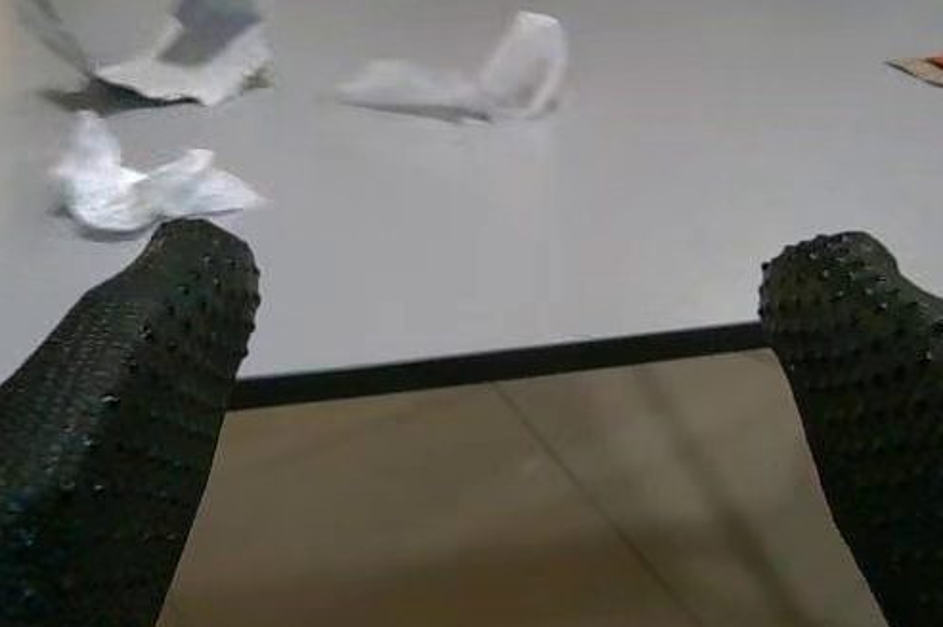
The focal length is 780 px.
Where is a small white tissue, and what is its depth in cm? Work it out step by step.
Position in the image: (106, 195)
Opposite edges: (59, 160), (219, 213)
Span in the image = √((219 - 59)² + (213 - 160)²) = 169 px
Actual span ≈ 7.8 cm
Distance from the camera = focal length × actual span / span in the image = 780 × 7.8 / 169 = 36.0 cm
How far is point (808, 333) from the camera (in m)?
0.092
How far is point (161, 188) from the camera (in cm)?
37.1
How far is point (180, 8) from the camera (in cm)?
56.9
